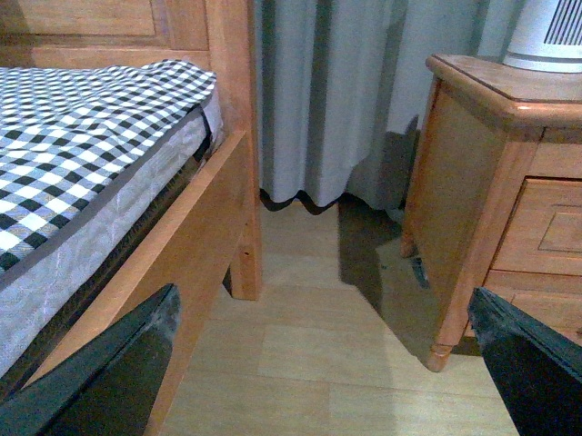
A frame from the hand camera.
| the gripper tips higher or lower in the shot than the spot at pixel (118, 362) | higher |
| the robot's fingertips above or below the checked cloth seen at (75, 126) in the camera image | below |
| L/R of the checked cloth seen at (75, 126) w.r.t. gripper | left |
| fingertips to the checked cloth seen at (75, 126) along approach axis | 22.7 centimetres |
